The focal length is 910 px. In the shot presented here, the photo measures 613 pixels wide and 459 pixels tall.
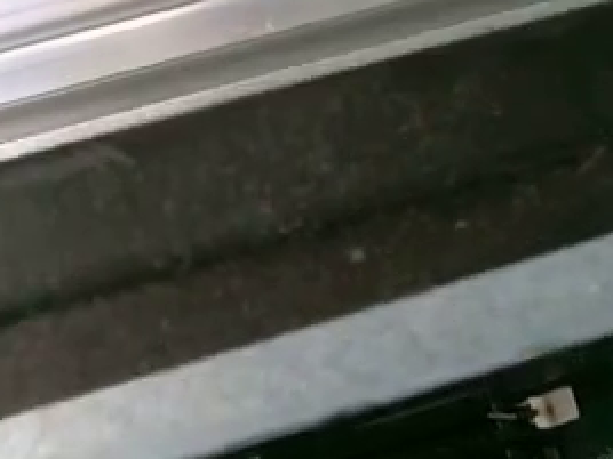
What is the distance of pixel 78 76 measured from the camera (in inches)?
8.73

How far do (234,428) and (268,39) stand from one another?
18.7 centimetres

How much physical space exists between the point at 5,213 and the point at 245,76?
7.15 inches

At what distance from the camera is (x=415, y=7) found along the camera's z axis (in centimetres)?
23.1

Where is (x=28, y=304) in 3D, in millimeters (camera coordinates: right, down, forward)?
(-15, 4, 48)

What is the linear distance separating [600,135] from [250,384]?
0.96 inches

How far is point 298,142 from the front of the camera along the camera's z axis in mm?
50

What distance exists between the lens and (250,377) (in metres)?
0.050

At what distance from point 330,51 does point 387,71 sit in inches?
7.12

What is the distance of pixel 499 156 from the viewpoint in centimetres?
5.1

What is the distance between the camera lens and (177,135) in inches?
1.94

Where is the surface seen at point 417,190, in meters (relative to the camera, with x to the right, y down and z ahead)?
(0.006, -0.002, 0.051)

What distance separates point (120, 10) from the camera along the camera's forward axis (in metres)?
0.225

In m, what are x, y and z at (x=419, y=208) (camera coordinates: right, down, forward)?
(0.006, -0.001, 0.052)

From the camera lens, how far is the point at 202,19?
22.6 centimetres

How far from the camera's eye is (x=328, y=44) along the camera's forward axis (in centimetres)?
22.8
